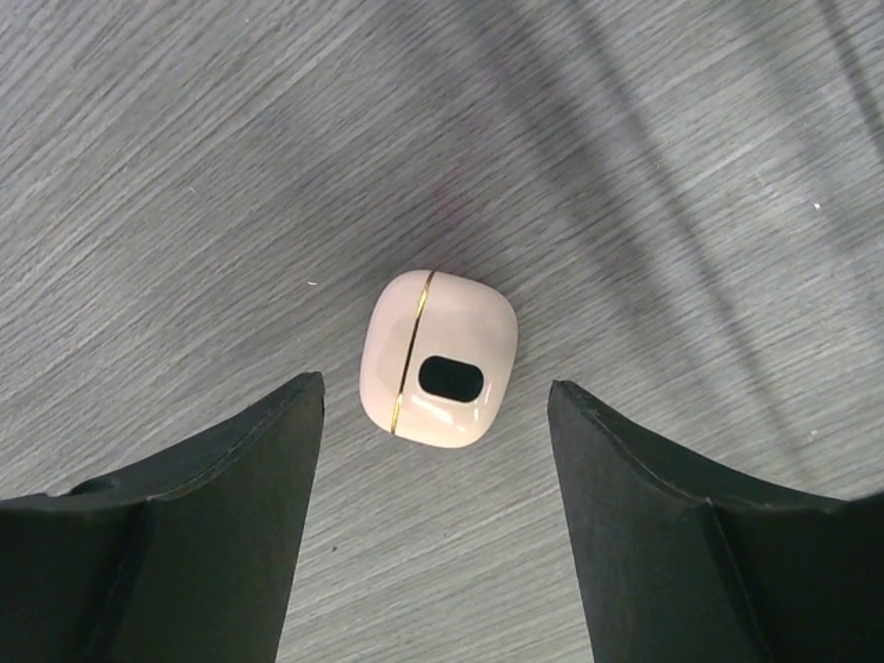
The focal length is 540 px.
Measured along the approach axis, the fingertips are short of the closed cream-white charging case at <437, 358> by one centimetre.
